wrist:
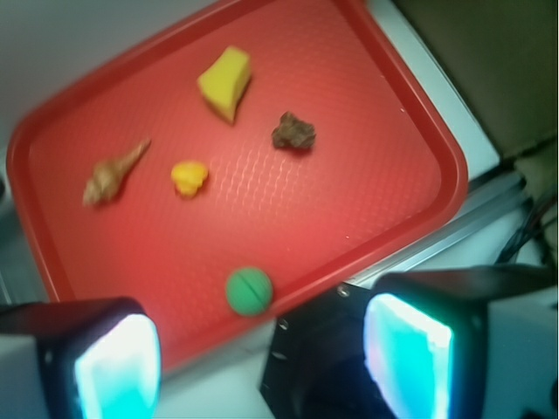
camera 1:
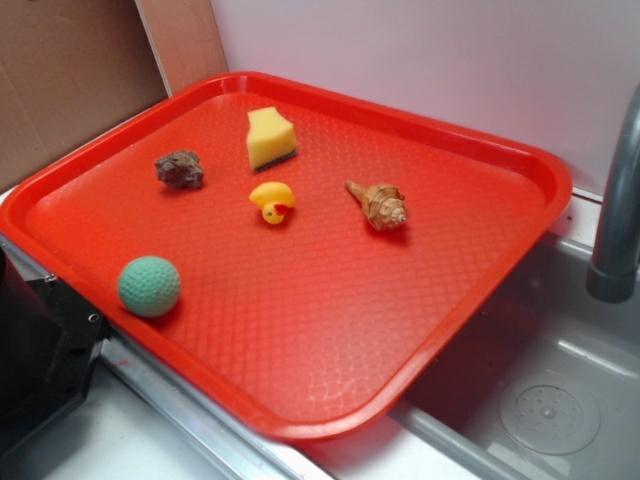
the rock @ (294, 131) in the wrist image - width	3.6 cm
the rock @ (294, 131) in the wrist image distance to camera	24.4 cm
